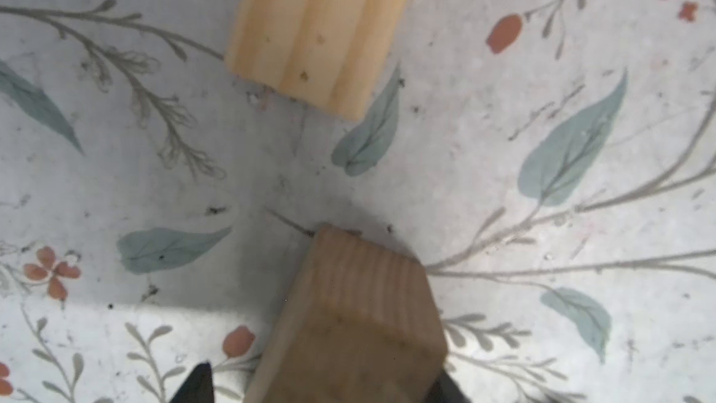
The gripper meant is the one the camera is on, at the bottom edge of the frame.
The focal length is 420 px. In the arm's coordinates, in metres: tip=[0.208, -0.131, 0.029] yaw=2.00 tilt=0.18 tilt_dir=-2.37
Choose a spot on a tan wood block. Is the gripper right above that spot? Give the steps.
Tan wood block: pixel (339, 357)
Going straight down, the gripper lands at: (312, 392)
Offset right in the picture ≈ 0.007 m
Offset up in the picture ≈ 0.017 m
Picture right, in the arm's axes = (cos(yaw), sin(yaw)) = (cos(2.00), sin(2.00)) = (-0.416, 0.909)
Picture up, in the arm's axes = (-sin(yaw), cos(yaw)) = (-0.909, -0.416)
Move = offset right * picture right + offset up * picture up = 0.007 * (-0.416, 0.909) + 0.017 * (-0.909, -0.416) = (-0.018, -0.001) m
Target = tip + move = (0.208, -0.131) + (-0.018, -0.001) = (0.190, -0.132) m
Distance to move = sqrt((-0.018)^2 + (-0.001)^2) = 0.018 m
Lined up (within 0.02 m)? 0.018 < 0.02, so yes
